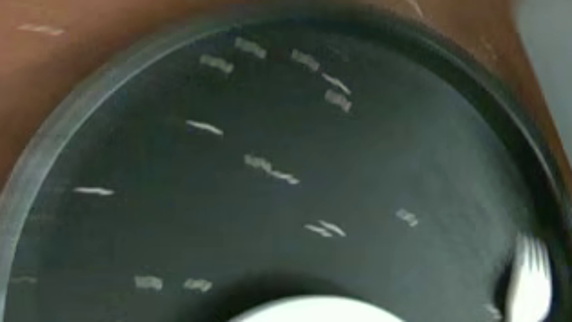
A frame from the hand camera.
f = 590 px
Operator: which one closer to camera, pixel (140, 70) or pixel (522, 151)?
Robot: pixel (140, 70)
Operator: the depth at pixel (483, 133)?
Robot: approximately 0.392 metres
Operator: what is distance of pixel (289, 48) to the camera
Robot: approximately 0.358 metres
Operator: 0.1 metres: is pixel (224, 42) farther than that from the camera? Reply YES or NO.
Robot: YES
